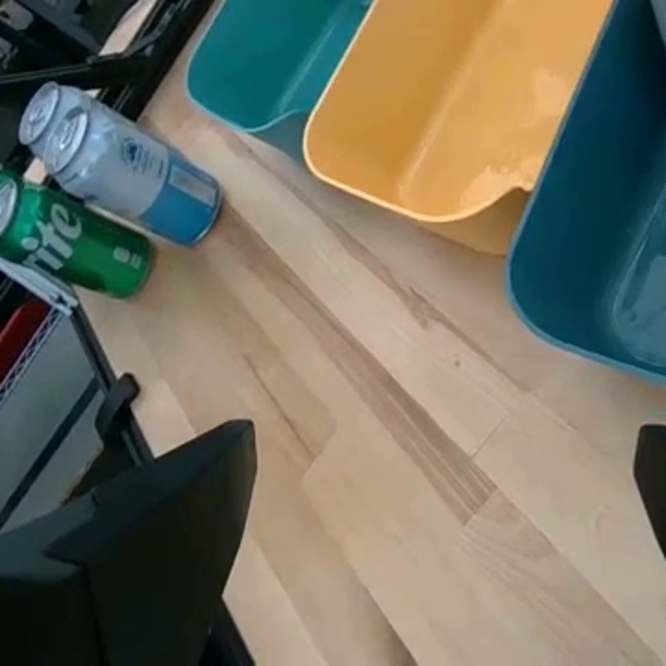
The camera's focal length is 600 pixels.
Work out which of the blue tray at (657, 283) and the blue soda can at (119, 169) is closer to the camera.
the blue tray
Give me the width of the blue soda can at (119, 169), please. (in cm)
6.2 cm
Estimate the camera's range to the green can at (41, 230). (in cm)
45.5 cm
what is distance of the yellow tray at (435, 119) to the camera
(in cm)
38.5 cm
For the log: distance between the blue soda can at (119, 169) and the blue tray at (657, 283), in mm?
364 mm
